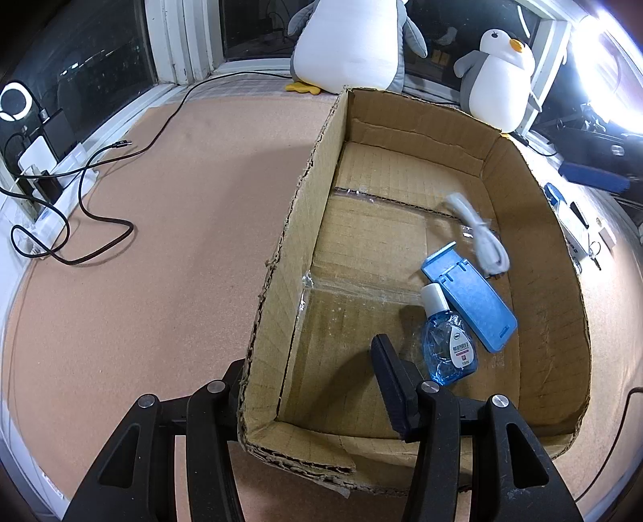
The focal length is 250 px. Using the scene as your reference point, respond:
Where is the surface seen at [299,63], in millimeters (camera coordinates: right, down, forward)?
(-35, -314, 271)

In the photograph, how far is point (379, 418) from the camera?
0.362ft

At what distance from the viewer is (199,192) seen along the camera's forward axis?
185 mm

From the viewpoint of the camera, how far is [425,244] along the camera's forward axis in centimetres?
16.6

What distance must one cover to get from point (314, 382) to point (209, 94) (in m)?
0.458

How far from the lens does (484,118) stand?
0.967ft

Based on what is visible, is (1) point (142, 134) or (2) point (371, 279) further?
(1) point (142, 134)

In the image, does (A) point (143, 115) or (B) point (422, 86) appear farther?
(B) point (422, 86)

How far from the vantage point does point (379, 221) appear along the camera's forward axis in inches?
6.83

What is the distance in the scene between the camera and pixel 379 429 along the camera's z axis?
108mm

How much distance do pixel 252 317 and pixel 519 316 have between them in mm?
186

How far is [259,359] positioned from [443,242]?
0.503 ft

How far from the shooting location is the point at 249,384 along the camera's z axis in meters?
0.066

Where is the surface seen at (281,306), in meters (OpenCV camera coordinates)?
(-0.017, 0.013, 0.098)

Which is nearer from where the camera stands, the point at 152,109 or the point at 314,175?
the point at 314,175

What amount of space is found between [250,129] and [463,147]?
0.231 metres

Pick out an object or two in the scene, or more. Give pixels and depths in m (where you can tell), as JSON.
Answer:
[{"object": "tan carpeted floor", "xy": [168, 225], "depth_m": 0.167}, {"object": "cardboard box", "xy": [534, 209]}, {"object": "small blue bottle", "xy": [448, 341], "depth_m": 0.111}]

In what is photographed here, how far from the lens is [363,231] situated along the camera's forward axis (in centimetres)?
16.8
